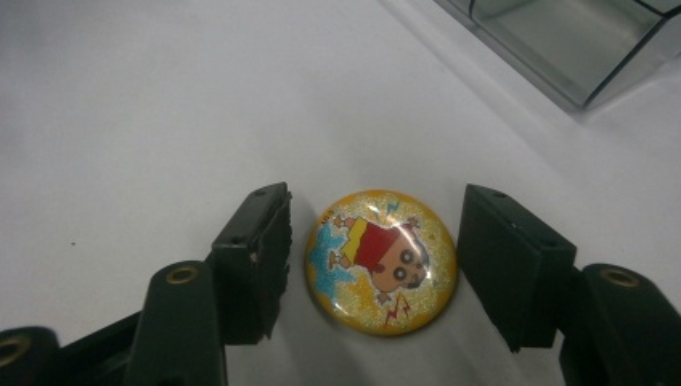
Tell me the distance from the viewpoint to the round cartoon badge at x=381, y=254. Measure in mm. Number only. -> 102
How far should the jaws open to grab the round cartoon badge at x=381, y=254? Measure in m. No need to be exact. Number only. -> 0.04
